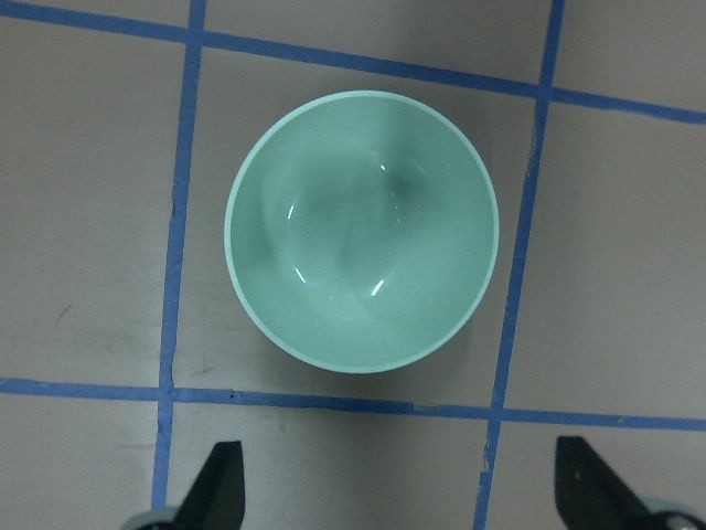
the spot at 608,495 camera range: 11.5 centimeters
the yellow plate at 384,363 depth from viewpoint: No yellow plate visible
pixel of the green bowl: 363,226
